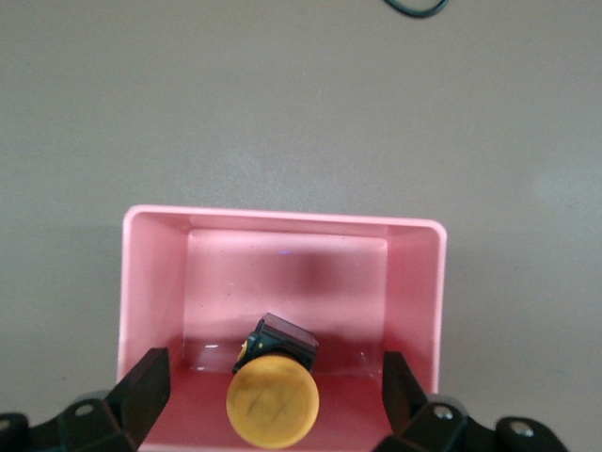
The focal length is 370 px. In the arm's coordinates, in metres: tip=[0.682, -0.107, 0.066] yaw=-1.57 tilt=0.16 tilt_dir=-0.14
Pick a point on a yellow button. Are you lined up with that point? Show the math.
Yellow button: pixel (273, 400)
Where the gripper would land: (279, 360)
Gap right in the picture ≈ -0.003 m
Gap up in the picture ≈ -0.011 m
Picture right, in the arm's axes = (cos(yaw), sin(yaw)) = (cos(-1.57), sin(-1.57)) = (0.001, -1.000)
Picture up, in the arm's axes = (-sin(yaw), cos(yaw)) = (1.000, 0.001)
Move = gap right × picture right + gap up × picture up = -0.003 × (0.001, -1.000) + (-0.011) × (1.000, 0.001) = (-0.011, 0.003) m
New position = tip + move = (0.682, -0.107) + (-0.011, 0.003) = (0.671, -0.104) m
Length of the move = √((-0.011)² + 0.003²) = 0.011 m
Lined up (within 0.02 m)? 0.011 < 0.02, so yes
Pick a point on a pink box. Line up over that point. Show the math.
Pink box: pixel (356, 280)
Where the gripper would land: (279, 360)
Gap right in the picture ≈ 0.046 m
Gap up in the picture ≈ 0.029 m
Picture right, in the arm's axes = (cos(yaw), sin(yaw)) = (cos(-1.57), sin(-1.57)) = (0.001, -1.000)
Picture up, in the arm's axes = (-sin(yaw), cos(yaw)) = (1.000, 0.001)
Move = gap right × picture right + gap up × picture up = 0.046 × (0.001, -1.000) + 0.029 × (1.000, 0.001) = (0.029, -0.046) m
New position = tip + move = (0.682, -0.107) + (0.029, -0.046) = (0.711, -0.153) m
Length of the move = √(0.029² + (-0.046)²) = 0.054 m
Lined up before the move (within 0.02 m)? 0.054 ≥ 0.02, so no
